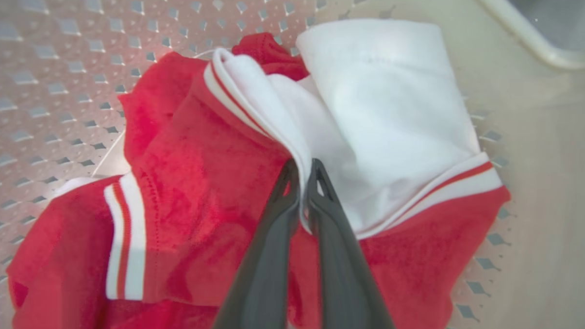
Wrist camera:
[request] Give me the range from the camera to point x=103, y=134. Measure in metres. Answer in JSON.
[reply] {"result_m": 0.14}
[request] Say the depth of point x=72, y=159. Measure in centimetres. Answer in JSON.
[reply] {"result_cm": 13}
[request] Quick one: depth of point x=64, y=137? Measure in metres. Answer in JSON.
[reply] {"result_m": 0.12}
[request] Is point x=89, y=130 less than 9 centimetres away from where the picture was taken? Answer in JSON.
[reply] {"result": false}
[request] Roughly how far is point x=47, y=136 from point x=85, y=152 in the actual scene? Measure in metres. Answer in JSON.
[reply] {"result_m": 0.03}
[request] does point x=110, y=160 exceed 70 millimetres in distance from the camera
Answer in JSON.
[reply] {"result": true}
